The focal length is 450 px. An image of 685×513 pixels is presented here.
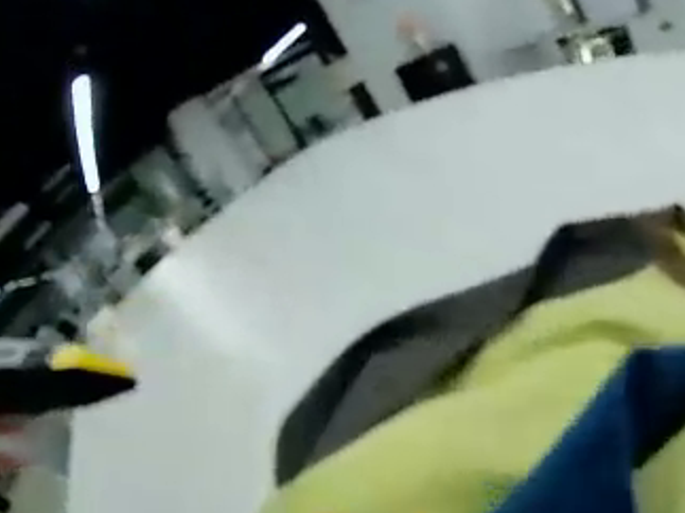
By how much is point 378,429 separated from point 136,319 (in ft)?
3.072

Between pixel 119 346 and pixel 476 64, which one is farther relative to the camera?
pixel 476 64

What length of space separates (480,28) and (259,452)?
105.37 inches

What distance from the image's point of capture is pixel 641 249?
0.205 m

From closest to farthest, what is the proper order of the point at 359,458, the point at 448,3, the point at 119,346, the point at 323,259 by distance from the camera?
1. the point at 359,458
2. the point at 323,259
3. the point at 119,346
4. the point at 448,3

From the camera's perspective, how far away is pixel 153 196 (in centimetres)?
555.0

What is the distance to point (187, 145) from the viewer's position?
5.704 meters

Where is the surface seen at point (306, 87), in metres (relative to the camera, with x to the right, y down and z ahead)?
(-0.577, -2.305, 5.767)

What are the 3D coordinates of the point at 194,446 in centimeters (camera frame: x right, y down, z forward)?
(-12.2, 13.8, 31.2)

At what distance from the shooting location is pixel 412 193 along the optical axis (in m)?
0.527

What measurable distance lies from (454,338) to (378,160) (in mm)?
636

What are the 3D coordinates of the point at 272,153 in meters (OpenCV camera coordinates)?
(-1.012, -1.457, 6.102)

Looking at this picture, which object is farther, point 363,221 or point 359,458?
point 363,221

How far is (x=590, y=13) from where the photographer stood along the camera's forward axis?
1.744m

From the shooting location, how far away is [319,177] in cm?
102.3

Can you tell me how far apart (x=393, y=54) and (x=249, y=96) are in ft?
12.215

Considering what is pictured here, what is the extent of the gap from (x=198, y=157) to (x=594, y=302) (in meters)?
6.151

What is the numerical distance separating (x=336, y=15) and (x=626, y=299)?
10.319 feet

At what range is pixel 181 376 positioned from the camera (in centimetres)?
45.6

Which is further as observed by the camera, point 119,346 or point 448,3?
point 448,3

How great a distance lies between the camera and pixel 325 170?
3.457ft

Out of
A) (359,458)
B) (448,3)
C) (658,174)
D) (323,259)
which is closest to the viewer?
(359,458)

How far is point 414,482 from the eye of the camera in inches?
4.85
